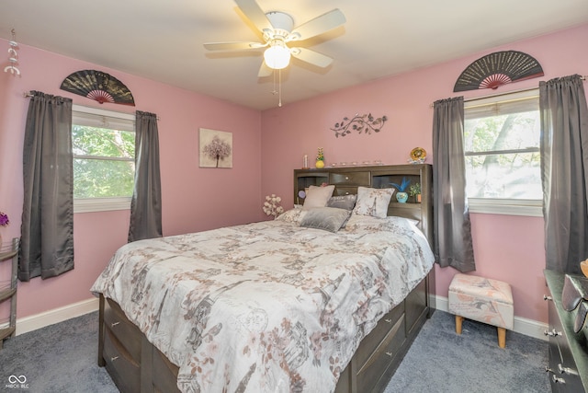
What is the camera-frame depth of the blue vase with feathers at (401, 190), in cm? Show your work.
Opposite edges: (403, 177), (403, 203)
Real span across the view ≈ 30.4 cm
Span in the image = 203 - 177 = 26 px
Focal length ≈ 260 px
Depth = focal length * real span / span in the image = 260 * 30.4 / 26 = 304.0 cm
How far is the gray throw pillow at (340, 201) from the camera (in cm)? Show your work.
Opposite edges: (329, 199), (355, 204)
Real span across the view ≈ 31.1 cm
Span in the image = sqrt((355 - 329)^2 + (204 - 199)^2) = 26 px
Depth = focal length * real span / span in the image = 260 * 31.1 / 26 = 311.0 cm
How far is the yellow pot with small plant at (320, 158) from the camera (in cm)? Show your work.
Opposite edges: (320, 147), (320, 168)
Real span across the view ≈ 30.1 cm
Span in the image = 168 - 147 = 21 px
Depth = focal length * real span / span in the image = 260 * 30.1 / 21 = 372.7 cm
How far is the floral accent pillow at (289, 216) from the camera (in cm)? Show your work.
Opposite edges: (275, 220), (302, 208)
Real span across the view ≈ 36.2 cm
Span in the image = sqrt((302 - 275)^2 + (220 - 208)^2) = 30 px
Depth = focal length * real span / span in the image = 260 * 36.2 / 30 = 313.7 cm
